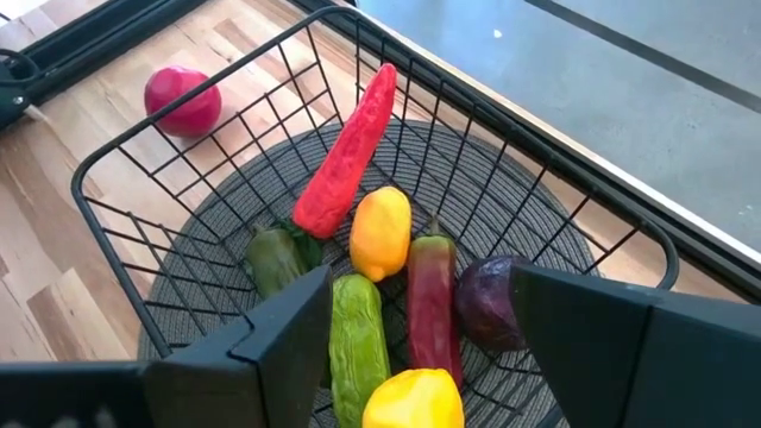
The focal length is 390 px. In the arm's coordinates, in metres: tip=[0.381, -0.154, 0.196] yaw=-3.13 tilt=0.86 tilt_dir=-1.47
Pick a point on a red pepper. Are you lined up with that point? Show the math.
Red pepper: pixel (324, 203)
Spot straight below the gripper: (431, 363)
Gap right in the picture ≈ -0.078 m
Gap up in the picture ≈ 0.116 m
Picture right, in the arm's axes = (cos(yaw), sin(yaw)) = (cos(-3.13), sin(-3.13)) = (-1.000, -0.012)
Picture up, in the arm's axes = (-sin(yaw), cos(yaw)) = (0.012, -1.000)
Move = gap right × picture right + gap up × picture up = -0.078 × (-1.000, -0.012) + 0.116 × (0.012, -1.000) = (0.079, -0.115) m
Target = tip + move = (0.381, -0.154) + (0.079, -0.115) = (0.460, -0.269) m
Distance to move = √(0.079² + (-0.115)²) = 0.140 m
Lined up (within 0.02 m)? 0.140 ≥ 0.02, so no
